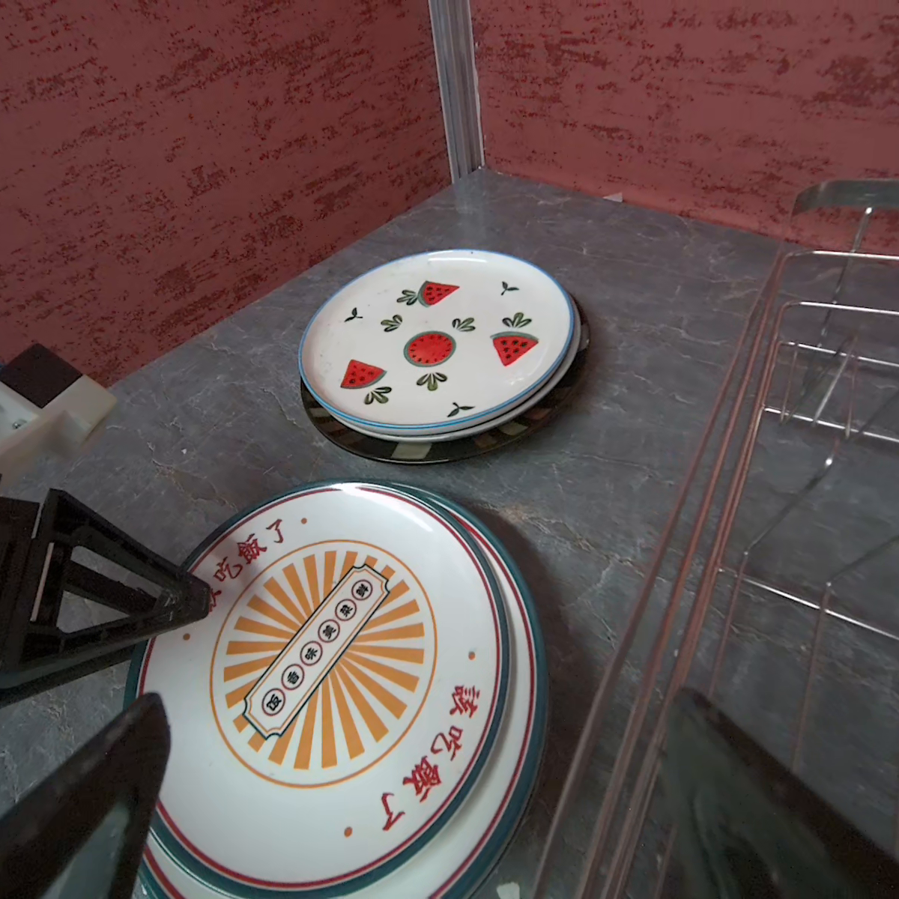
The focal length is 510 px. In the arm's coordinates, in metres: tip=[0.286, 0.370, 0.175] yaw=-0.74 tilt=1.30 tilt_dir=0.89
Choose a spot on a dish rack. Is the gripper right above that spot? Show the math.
Dish rack: at (888, 591)
Spot straight below the gripper: (481, 861)
Error right in the image ≈ 0.200 m
Error up in the image ≈ 0.091 m
Image right, in the arm's axes = (cos(yaw), sin(yaw)) = (cos(-0.74), sin(-0.74)) = (0.738, -0.674)
Image up, in the arm's axes = (-sin(yaw), cos(yaw)) = (0.674, 0.738)
Move = error right * image right + error up * image up = 0.200 * (0.738, -0.674) + 0.091 * (0.674, 0.738) = (0.209, -0.068) m
Goal = tip + move = (0.286, 0.370) + (0.209, -0.068) = (0.495, 0.302) m
Length of the move = sqrt(0.209^2 + (-0.068)^2) = 0.220 m
Lined up (within 0.02 m)? 0.220 >= 0.02, so no
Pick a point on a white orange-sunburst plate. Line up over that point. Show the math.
White orange-sunburst plate: at (293, 813)
Spot straight below the gripper: (481, 861)
Error right in the image ≈ -0.076 m
Error up in the image ≈ 0.020 m
Image right, in the arm's axes = (cos(yaw), sin(yaw)) = (cos(-0.74), sin(-0.74)) = (0.738, -0.674)
Image up, in the arm's axes = (-sin(yaw), cos(yaw)) = (0.674, 0.738)
Move = error right * image right + error up * image up = -0.076 * (0.738, -0.674) + 0.020 * (0.674, 0.738) = (-0.043, 0.066) m
Goal = tip + move = (0.286, 0.370) + (-0.043, 0.066) = (0.243, 0.436) m
Length of the move = sqrt((-0.043)^2 + 0.066^2) = 0.079 m
Lined up already (within 0.02 m)? 0.079 >= 0.02, so no
